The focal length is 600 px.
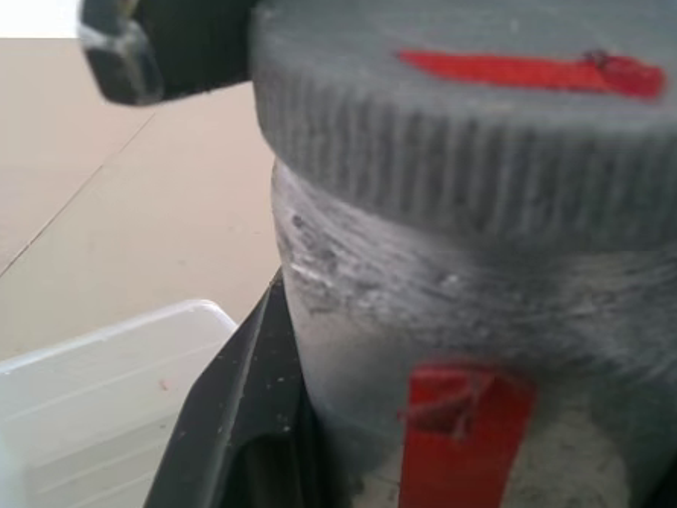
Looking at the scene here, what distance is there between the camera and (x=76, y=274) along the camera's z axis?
364mm

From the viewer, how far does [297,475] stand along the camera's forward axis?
0.206 feet

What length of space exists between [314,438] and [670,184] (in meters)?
0.043

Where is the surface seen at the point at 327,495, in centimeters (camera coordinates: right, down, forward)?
(-0.1, 2.7, 7.0)

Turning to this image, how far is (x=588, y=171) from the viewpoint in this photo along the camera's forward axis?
0.148 feet

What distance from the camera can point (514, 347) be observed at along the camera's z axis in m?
0.056

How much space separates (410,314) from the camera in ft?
0.186

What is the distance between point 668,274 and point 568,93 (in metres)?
0.021

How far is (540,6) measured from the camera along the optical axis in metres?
0.057

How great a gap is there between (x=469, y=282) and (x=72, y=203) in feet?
1.396

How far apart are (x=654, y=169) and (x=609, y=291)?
14mm

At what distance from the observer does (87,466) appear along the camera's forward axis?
9.81 inches

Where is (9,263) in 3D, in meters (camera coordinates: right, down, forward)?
(-0.195, 0.005, 0.377)

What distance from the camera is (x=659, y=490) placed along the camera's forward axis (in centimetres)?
6.3

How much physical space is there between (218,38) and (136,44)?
0.011 meters

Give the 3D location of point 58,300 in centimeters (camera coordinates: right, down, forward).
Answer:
(-15.2, 2.5, 34.4)

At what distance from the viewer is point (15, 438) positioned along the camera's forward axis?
249 mm

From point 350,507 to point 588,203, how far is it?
0.140ft
